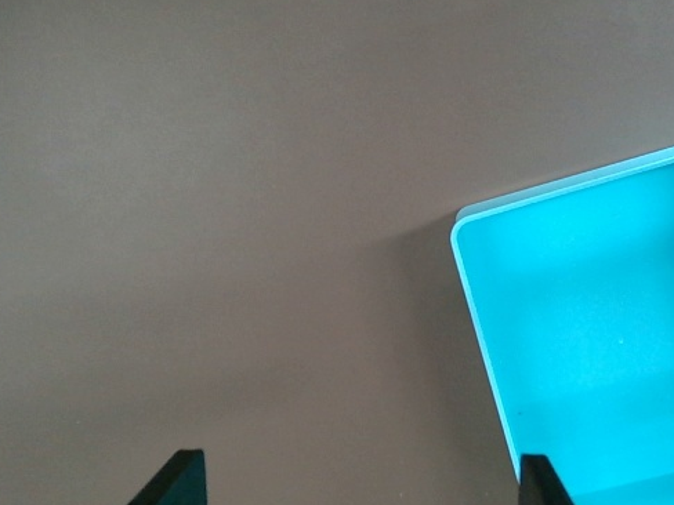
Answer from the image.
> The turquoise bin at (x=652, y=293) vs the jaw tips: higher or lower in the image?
Higher.
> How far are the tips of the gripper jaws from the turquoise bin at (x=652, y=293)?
14.7in.
